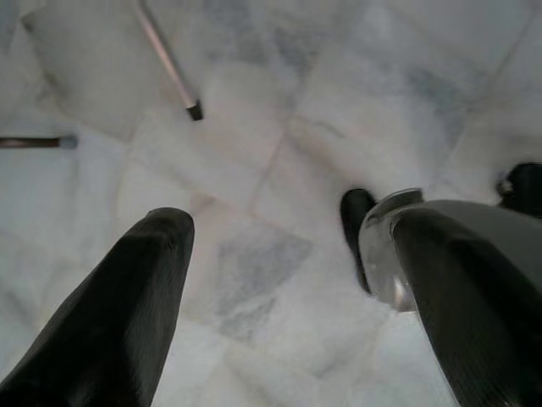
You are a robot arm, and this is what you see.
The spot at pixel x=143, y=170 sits 0.664 m from the camera.
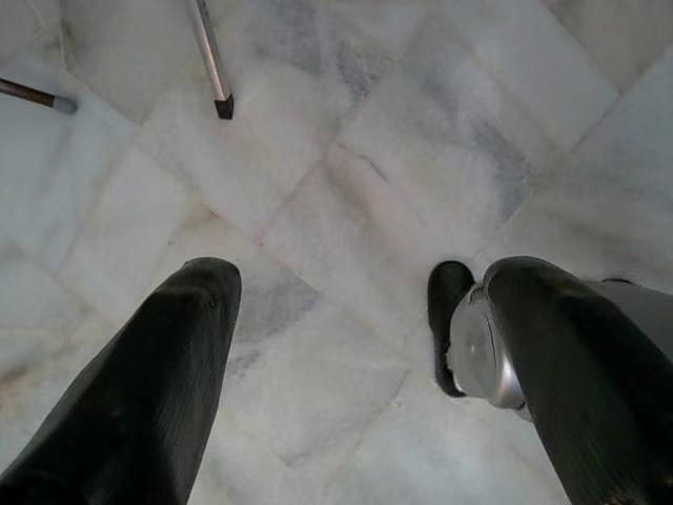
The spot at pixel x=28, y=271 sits 0.708 m from the camera.
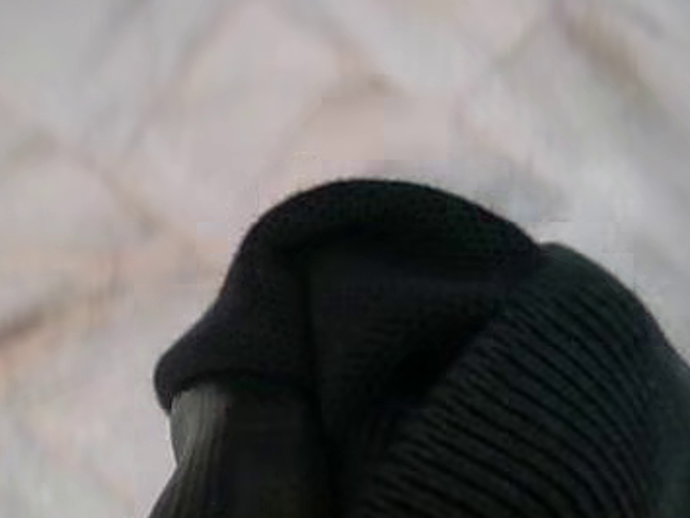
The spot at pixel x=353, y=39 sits 0.838 m from the camera.
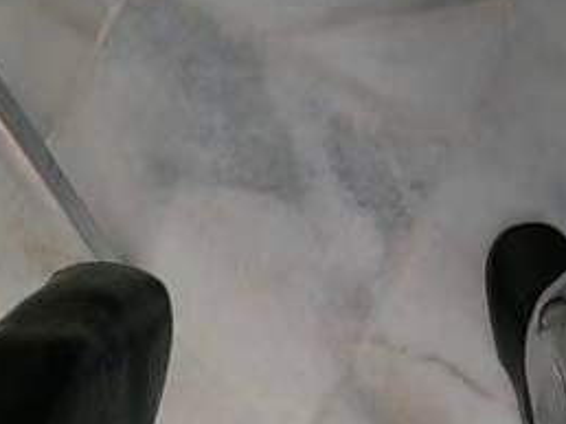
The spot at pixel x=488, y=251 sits 0.608 m from the camera.
